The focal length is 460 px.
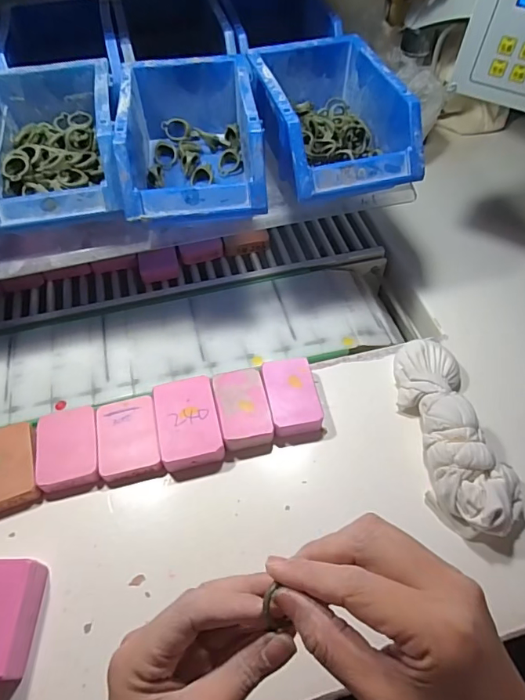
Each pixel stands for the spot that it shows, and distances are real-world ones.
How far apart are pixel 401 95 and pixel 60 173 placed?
323 millimetres

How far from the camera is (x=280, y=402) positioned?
1.363ft

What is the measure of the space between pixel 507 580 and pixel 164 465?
0.29m

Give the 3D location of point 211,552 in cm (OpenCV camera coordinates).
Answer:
(-4.1, 16.2, 36.7)

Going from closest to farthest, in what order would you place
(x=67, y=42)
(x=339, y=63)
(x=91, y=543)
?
(x=91, y=543) → (x=339, y=63) → (x=67, y=42)

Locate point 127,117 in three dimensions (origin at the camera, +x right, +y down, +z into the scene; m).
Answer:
(-0.116, -0.200, 0.394)

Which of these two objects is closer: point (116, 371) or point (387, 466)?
point (387, 466)

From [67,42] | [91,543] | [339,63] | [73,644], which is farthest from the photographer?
[67,42]

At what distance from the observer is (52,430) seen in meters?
0.41

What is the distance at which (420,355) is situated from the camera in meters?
0.45

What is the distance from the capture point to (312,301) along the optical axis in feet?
1.65

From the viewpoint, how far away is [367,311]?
0.51 metres

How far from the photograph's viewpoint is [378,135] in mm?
464

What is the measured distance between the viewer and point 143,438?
40.4 centimetres

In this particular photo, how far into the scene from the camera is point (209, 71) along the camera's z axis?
46.1 centimetres

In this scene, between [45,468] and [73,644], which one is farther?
[45,468]

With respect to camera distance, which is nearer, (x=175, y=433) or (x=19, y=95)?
(x=175, y=433)

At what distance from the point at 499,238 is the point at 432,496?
378mm

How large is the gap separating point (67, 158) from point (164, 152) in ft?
0.31

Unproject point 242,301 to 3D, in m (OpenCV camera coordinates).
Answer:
(-0.022, -0.053, 0.507)

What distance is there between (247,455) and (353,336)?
16.8cm

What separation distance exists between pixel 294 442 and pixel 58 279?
337 mm

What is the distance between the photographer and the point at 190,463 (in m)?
0.40
